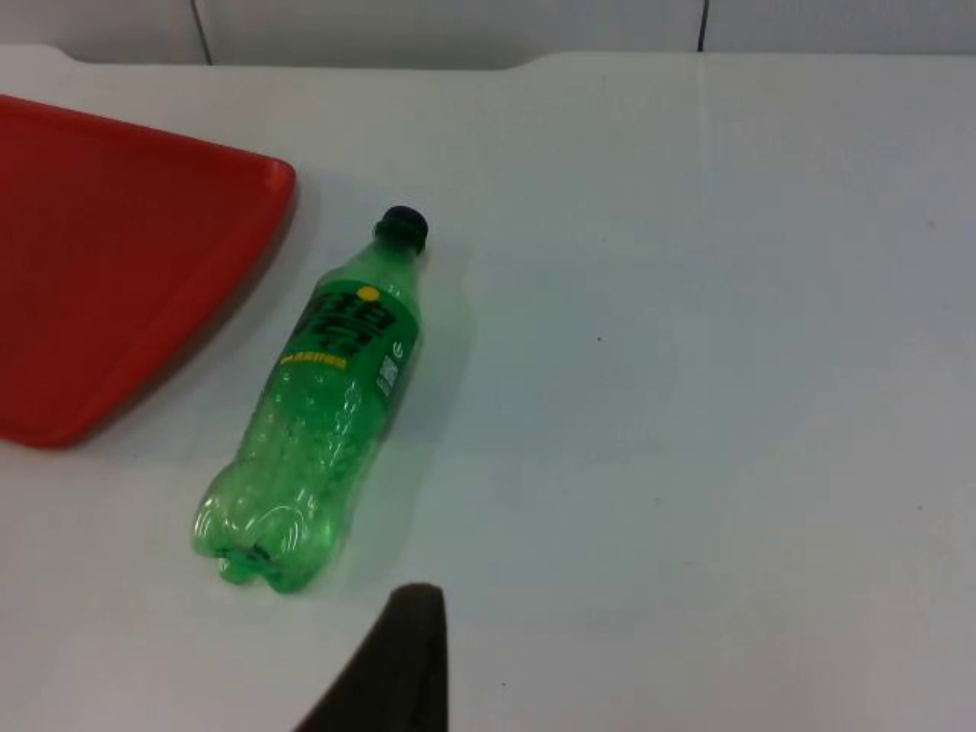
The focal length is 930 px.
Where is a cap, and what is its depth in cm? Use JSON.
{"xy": [401, 224], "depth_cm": 54.4}
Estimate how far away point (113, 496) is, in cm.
47.3
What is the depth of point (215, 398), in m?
0.51
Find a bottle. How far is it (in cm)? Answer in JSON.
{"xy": [276, 511], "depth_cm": 40.6}
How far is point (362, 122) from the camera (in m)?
0.68
